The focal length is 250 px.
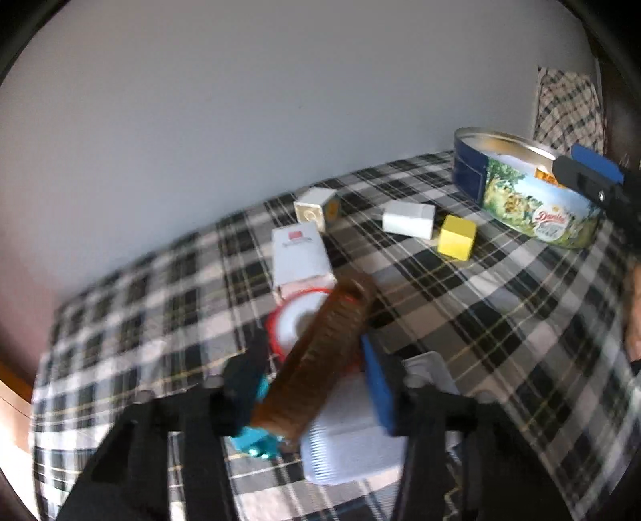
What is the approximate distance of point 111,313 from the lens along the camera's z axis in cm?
21.4

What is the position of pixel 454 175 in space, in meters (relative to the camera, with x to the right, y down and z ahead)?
(0.192, -0.134, 0.273)

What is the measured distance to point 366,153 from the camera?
1.118 ft

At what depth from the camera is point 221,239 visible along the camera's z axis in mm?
272

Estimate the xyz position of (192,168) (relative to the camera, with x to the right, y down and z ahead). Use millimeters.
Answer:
(-152, -133, 261)

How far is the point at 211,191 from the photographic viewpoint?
28.9 centimetres

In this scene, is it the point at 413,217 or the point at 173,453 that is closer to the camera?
the point at 173,453

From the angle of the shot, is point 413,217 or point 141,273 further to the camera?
point 141,273

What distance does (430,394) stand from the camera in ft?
0.22

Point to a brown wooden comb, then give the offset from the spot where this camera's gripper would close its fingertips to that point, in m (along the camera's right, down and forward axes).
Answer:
[320,360], offset (0.003, 0.002, -0.030)

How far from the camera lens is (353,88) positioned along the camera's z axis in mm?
268

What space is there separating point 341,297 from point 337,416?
0.191ft

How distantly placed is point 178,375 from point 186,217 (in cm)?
22.0

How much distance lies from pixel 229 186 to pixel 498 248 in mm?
320

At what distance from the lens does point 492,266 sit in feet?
0.56

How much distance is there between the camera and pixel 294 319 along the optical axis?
143 mm

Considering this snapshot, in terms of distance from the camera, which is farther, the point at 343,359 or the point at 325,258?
the point at 325,258

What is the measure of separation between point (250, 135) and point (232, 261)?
16.5 centimetres

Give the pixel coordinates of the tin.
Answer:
[533,200]
